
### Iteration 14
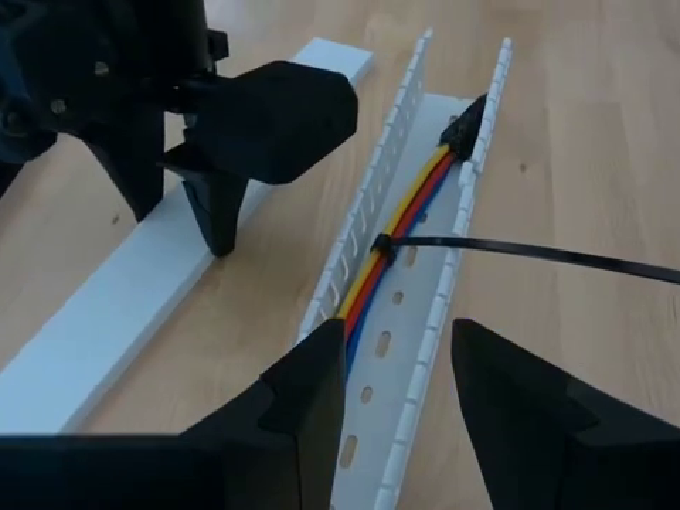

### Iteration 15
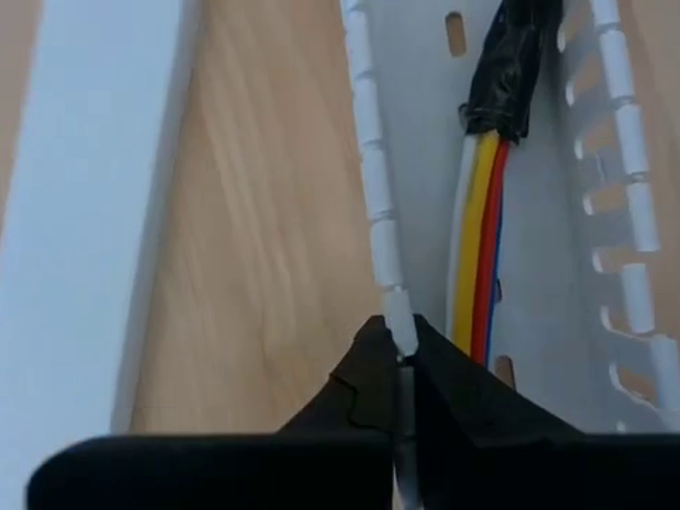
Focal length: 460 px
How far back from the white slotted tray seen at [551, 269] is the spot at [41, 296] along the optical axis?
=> 0.021m.
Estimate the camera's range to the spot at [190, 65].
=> 0.135m.
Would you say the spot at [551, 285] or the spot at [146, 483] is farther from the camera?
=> The spot at [551, 285].
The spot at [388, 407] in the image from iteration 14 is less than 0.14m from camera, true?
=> No.
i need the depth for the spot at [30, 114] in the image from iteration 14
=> 0.159m.
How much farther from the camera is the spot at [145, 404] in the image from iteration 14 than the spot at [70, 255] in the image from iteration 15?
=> 0.081m.
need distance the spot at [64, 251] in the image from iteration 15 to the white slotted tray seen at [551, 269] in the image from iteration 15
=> 0.138m.
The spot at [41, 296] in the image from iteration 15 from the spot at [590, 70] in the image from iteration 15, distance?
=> 0.162m.
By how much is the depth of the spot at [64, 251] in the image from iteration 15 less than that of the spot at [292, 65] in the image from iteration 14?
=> 0.044m.
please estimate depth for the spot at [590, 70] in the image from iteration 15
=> 0.109m.
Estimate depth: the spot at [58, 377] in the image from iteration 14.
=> 0.227m.
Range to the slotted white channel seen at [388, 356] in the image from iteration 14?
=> 0.212m.
